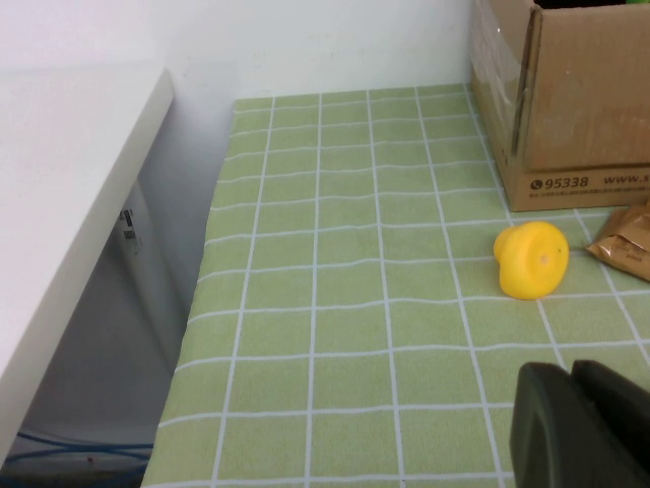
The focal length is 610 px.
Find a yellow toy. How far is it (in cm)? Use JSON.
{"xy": [531, 260], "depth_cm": 41.4}
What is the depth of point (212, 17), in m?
0.647
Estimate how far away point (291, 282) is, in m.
0.461
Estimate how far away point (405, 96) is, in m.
0.682
